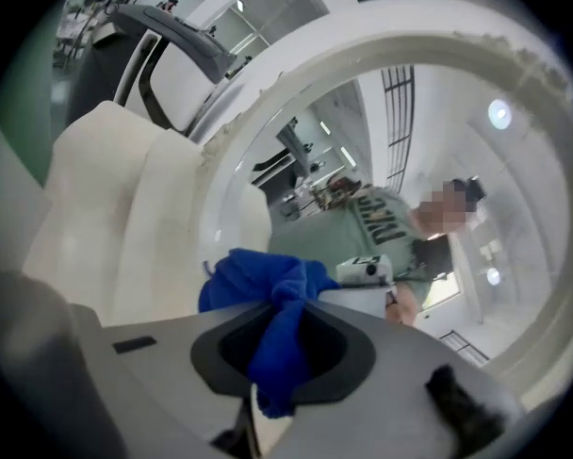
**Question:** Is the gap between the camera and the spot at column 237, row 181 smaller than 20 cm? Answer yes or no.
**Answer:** no

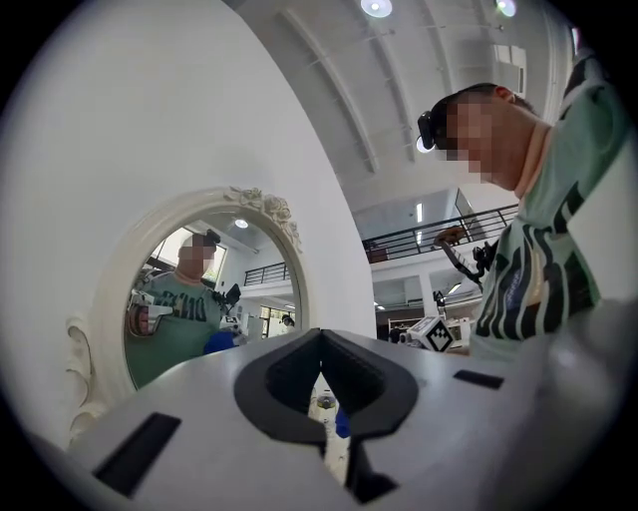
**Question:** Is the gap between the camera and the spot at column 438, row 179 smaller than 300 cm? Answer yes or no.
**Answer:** no

